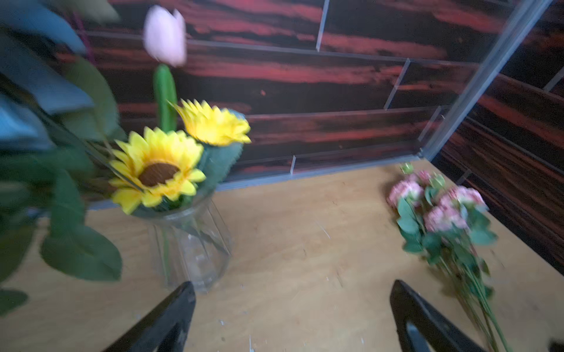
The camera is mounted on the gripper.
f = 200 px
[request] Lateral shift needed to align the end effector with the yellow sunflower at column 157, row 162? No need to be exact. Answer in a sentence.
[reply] The left-right offset of the yellow sunflower at column 157, row 162 with respect to the end effector is 12 cm left.
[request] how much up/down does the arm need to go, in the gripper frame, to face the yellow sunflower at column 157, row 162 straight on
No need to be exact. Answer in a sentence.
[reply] In the gripper's frame, the yellow sunflower at column 157, row 162 sits relative to its pointing line, up or down, at 2 cm up.
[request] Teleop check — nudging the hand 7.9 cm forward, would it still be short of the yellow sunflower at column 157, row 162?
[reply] Yes
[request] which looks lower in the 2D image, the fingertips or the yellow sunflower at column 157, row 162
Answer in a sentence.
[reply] In the 2D image, the fingertips appear lower than the yellow sunflower at column 157, row 162.
